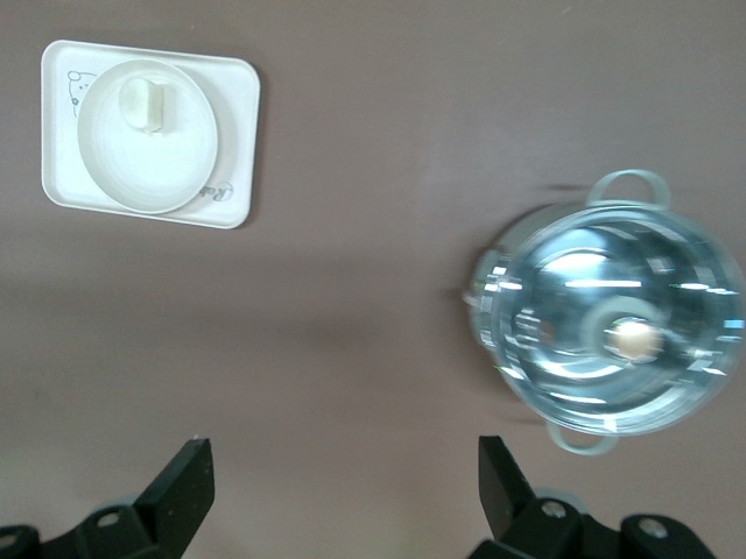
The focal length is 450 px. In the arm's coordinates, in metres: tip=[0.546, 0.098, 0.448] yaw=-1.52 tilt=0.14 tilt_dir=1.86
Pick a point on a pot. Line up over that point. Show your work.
Pot: at (612, 311)
Where the gripper would land: (410, 276)
Gap right in the picture ≈ 0.200 m
Gap up in the picture ≈ -0.010 m
Picture right, in the arm's axes = (cos(yaw), sin(yaw)) = (cos(-1.52), sin(-1.52)) = (0.051, -0.999)
Picture up, in the arm's axes = (-sin(yaw), cos(yaw)) = (0.999, 0.051)
Move = gap right * picture right + gap up * picture up = 0.200 * (0.051, -0.999) + (-0.010) * (0.999, 0.051) = (0.000, -0.200) m
New position = tip + move = (0.546, 0.098) + (0.000, -0.200) = (0.546, -0.102) m
Length of the move = sqrt(0.000^2 + (-0.200)^2) = 0.200 m
Lined up before the move (within 0.02 m)? 0.200 >= 0.02, so no
